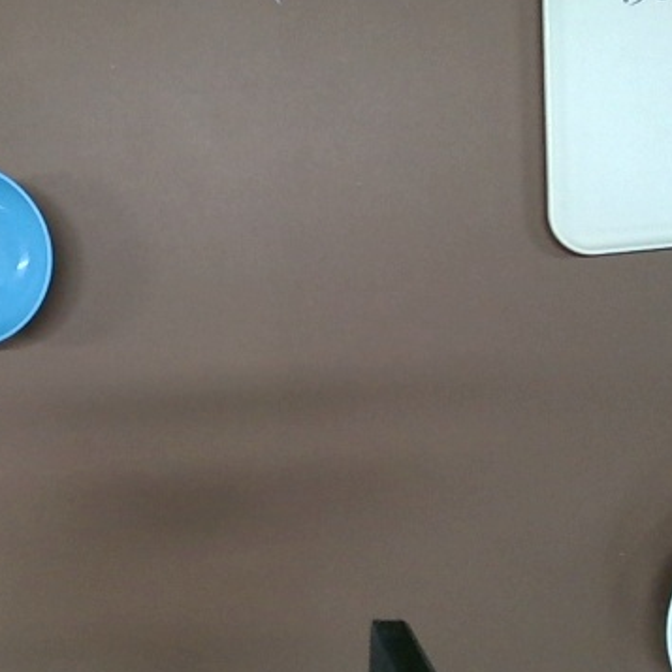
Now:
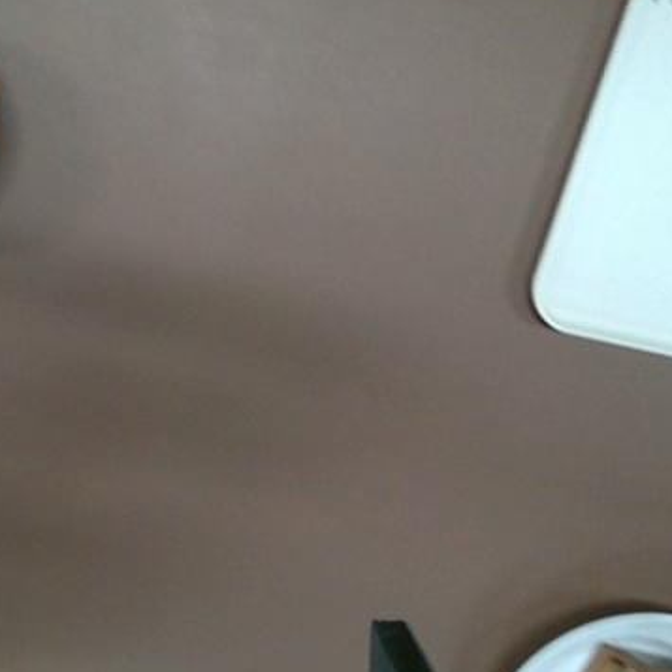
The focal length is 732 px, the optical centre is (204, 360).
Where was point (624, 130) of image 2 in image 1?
[581, 67]
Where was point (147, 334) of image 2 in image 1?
[228, 369]
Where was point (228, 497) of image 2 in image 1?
[343, 493]
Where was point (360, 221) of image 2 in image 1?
[377, 218]
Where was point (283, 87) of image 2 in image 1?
[276, 133]
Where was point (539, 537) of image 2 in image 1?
[647, 450]
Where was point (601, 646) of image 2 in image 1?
out of view
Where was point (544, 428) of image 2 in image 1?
[612, 346]
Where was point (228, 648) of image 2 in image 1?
hidden
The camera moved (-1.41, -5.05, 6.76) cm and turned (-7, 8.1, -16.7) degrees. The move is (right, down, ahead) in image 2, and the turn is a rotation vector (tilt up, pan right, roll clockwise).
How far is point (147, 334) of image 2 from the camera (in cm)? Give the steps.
In image 1: (228, 369)
Lens distortion: small
Corrected for the turn = (228, 369) rotated by (7, -8.1, 16.7) degrees = (135, 272)
Shift in y = 272 − 334 = -62 px
Pixels from centre = 272 − 360 = -88 px
Depth = (focal length × move down − pixels from centre × move ahead) / shift = (732 × (-5.05) − (-88) × 6.76) / (-62) = (-3696.6 − (-594.88)) / (-62) = -3101.72 / (-62) = 50.0 cm
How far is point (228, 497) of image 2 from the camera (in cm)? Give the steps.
In image 1: (343, 493)
Lens distortion: small
Corrected for the turn = (343, 493) rotated by (7, -8.1, 16.7) degrees = (208, 421)
Shift in y = 421 − 497 = -76 px
Pixels from centre = 421 − 360 = 61 px
Depth = (focal length × move down − pixels from centre × move ahead) / shift = (732 × (-5.05) − 61 × 6.76) / (-76) = (-3696.6 − 412.36) / (-76) = -4108.96 / (-76) = 54.1 cm
